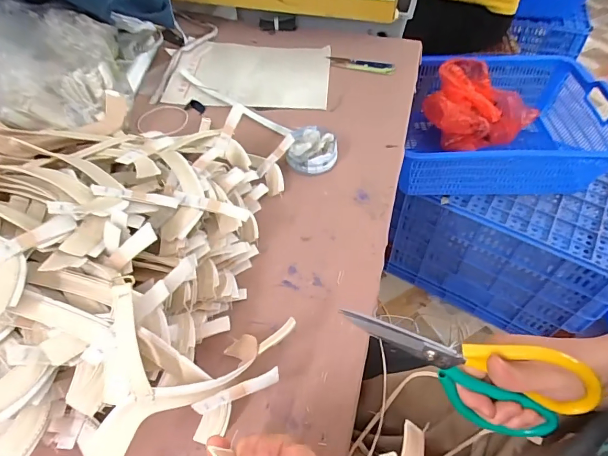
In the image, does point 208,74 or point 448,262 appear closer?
point 208,74

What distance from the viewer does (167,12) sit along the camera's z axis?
25.72 inches

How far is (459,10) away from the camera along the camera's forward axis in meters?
0.995

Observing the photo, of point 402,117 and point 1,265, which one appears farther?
point 402,117

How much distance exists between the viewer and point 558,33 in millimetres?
1447

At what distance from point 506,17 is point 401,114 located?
64.9 centimetres

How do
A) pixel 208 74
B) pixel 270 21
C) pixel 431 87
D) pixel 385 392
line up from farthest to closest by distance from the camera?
pixel 431 87 > pixel 270 21 > pixel 208 74 > pixel 385 392

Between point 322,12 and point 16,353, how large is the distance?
26.97 inches

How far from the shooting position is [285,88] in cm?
65.3

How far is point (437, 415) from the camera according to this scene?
0.394 metres

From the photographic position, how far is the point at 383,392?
1.376 feet

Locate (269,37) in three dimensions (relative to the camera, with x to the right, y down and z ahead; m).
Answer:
(-0.064, -0.370, 0.793)

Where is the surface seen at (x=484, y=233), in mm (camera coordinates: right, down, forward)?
(439, 14, 940)

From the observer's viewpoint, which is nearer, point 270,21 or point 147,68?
point 147,68

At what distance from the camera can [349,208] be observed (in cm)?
50.0

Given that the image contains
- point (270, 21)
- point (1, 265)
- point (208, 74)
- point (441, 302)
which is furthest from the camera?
point (441, 302)

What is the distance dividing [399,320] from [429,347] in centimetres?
88.9

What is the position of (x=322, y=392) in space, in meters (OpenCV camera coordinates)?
(0.018, 0.155, 0.366)

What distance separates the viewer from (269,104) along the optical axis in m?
0.637

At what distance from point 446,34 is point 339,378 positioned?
38.55 inches

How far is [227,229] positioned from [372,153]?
257 mm

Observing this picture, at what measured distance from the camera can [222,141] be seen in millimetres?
489

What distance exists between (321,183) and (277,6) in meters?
0.406
